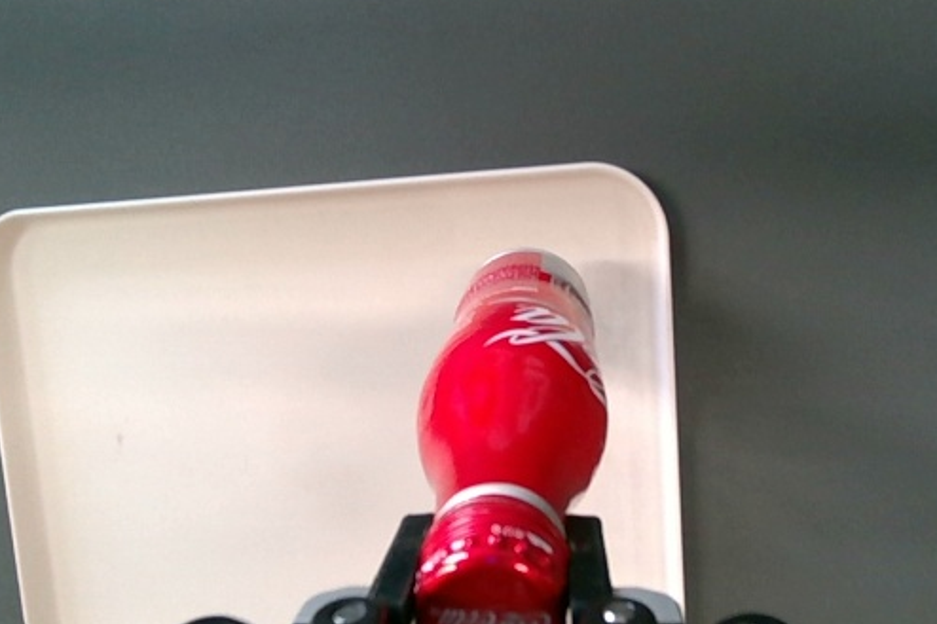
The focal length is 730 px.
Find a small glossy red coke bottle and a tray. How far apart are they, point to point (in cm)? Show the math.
Small glossy red coke bottle: at (514, 420), depth ≈ 15.3 cm
Tray: at (211, 361), depth ≈ 37.9 cm
Difference in the image plane ≈ 16.5 cm
Depth difference = 37.9 - 15.3 = 22.6 cm
Straight-line distance = √(difference in the image plane² + depth difference²) = √(16.5² + 22.6²) = 28.0 cm
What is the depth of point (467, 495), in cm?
13.6
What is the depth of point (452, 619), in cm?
12.0
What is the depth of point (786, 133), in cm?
31.8
